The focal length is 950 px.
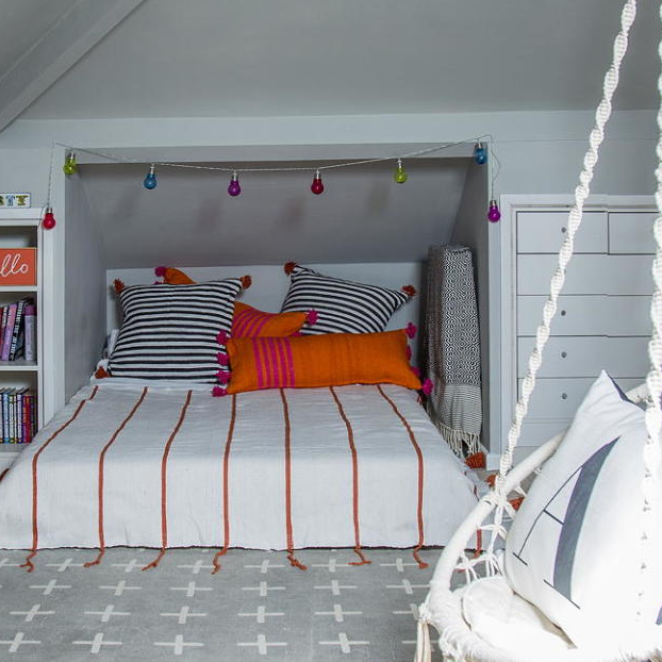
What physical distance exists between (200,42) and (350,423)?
1.50 meters

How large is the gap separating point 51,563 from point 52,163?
1.81 meters

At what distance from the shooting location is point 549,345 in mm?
3954

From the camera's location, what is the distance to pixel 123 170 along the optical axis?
4240 millimetres

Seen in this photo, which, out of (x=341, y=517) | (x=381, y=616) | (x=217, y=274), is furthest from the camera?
(x=217, y=274)

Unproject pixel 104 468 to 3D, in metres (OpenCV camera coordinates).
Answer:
(-0.72, 0.44, 3.05)

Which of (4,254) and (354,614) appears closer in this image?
(354,614)

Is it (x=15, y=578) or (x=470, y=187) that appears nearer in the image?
(x=15, y=578)

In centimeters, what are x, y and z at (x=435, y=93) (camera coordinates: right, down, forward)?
(42, -96, 380)

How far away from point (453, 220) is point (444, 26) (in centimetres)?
134

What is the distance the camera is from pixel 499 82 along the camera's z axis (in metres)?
3.73

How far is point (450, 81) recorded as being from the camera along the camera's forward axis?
12.2ft

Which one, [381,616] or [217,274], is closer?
[381,616]

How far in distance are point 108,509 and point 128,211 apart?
71.9 inches

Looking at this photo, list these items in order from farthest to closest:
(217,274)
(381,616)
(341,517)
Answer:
1. (217,274)
2. (341,517)
3. (381,616)

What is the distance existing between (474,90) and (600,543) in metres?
2.64

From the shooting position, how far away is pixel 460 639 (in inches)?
55.0

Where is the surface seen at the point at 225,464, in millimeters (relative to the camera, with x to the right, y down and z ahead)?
(-340, 428, 3057)

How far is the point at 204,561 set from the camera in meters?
2.99

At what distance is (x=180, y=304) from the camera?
4452 millimetres

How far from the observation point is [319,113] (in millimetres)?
3911

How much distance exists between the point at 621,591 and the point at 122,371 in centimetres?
320

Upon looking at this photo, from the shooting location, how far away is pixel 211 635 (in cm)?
247
